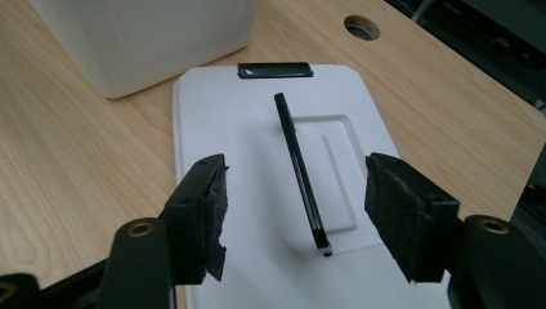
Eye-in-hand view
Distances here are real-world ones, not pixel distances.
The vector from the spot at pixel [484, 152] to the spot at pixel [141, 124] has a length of 13.5 inches.
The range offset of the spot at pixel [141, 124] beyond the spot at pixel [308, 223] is 1.6 inches.
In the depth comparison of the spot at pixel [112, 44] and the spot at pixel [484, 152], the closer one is the spot at pixel [112, 44].
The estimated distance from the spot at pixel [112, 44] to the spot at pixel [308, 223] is 7.1 inches.
